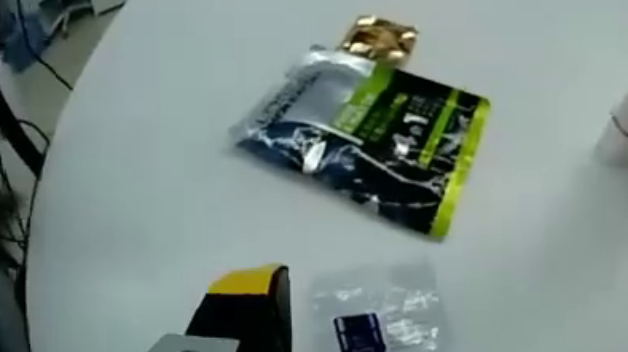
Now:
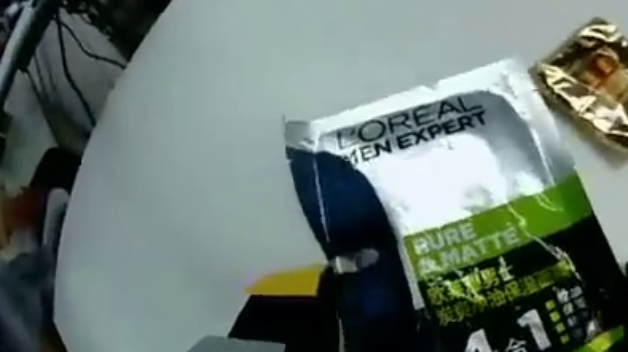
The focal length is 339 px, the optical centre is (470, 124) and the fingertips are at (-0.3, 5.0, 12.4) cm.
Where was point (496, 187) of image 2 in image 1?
[345, 94]
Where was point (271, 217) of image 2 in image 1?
[240, 182]
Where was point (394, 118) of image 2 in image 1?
[279, 96]
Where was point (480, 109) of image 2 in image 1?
[318, 70]
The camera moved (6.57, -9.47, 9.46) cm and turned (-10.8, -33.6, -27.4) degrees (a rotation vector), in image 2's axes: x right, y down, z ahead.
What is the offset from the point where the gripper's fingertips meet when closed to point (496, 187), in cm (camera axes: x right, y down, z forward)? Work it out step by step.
Same point in image 1: (345, 94)
Lens distortion: small
Without the rotation = (345, 94) rotated by (10.8, 33.6, 27.4) degrees = (587, 22)
Shift in y = 22 - 187 = -165 px
Pixels from centre = 22 - 124 = -102 px
Depth = (focal length * move down - pixels from centre * move ahead) / shift = (339 * (-9.47) - (-102) * 9.46) / (-165) = (-3210.33 - (-964.92)) / (-165) = -2245.41 / (-165) = 13.6 cm
Right of the camera = (x - centre x) * depth / focal length = (496 - 470) * 13.6 / 339 = 1.0 cm
Down from the camera = (y - centre y) * depth / focal length = (187 - 124) * 13.6 / 339 = 2.5 cm
Offset = (right, down, depth) - fingertips = (1.0, 2.5, 13.6) - (-0.3, 5.0, 12.4) = (1.3, -2.5, 1.2) cm
Between the fingers? no
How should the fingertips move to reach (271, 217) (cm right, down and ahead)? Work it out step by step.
Same point in image 1: (240, 182)
Lens distortion: too large to triangulate
Estimated depth: about 13.0 cm
Right of the camera: about -9.0 cm
Down from the camera: about 4.2 cm
Offset = (right, down, depth) - fingertips = (-9.0, 4.2, 13.0) - (-0.3, 5.0, 12.4) = (-8.7, -0.8, 0.6) cm
Between the fingers? no
